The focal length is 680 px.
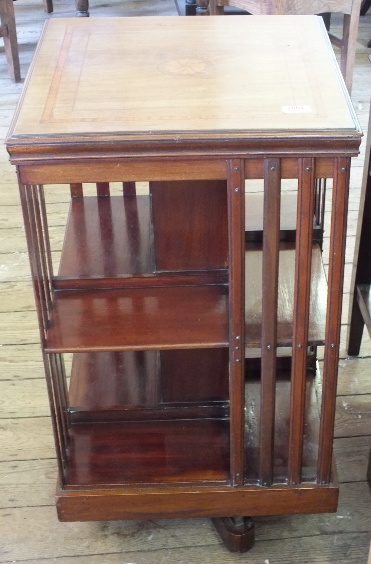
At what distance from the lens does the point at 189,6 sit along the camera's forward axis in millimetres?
3850

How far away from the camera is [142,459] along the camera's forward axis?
140 cm

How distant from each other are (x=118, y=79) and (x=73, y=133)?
0.23 m

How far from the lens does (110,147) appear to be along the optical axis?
102cm

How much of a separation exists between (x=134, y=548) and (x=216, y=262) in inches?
24.9

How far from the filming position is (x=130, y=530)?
1.48 metres

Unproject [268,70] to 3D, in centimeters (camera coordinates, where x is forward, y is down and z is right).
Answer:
(122, -38, 15)

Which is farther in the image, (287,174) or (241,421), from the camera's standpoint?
(241,421)

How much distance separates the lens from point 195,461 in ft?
4.56

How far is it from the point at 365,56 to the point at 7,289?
2.50m

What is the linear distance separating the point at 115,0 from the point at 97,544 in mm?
3942

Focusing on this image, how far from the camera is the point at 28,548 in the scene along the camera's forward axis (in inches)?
56.9

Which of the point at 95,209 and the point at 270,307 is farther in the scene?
the point at 95,209

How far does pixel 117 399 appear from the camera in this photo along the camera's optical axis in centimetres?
149

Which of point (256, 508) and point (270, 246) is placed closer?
point (270, 246)

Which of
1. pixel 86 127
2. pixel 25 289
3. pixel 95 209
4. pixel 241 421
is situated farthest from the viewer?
pixel 25 289

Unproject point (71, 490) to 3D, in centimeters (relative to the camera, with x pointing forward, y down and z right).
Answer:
(135, 41, -23)

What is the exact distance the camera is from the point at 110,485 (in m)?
1.35

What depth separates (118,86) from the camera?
117cm

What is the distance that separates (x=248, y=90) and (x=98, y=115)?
259 millimetres

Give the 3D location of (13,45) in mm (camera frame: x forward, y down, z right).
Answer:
(3350, -1158, -842)

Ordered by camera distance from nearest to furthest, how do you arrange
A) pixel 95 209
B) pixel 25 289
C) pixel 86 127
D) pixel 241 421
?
1. pixel 86 127
2. pixel 241 421
3. pixel 95 209
4. pixel 25 289

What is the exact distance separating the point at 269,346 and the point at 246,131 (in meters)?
0.39
